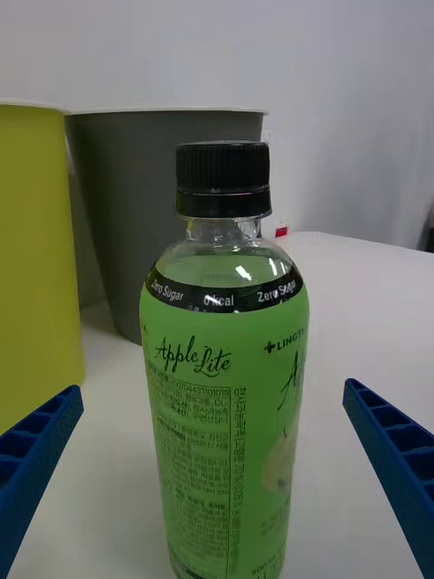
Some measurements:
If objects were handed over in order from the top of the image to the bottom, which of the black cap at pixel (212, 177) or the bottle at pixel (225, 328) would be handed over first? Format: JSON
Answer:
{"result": "the black cap"}
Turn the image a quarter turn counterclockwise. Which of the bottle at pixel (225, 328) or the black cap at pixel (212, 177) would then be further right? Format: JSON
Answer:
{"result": "the bottle"}
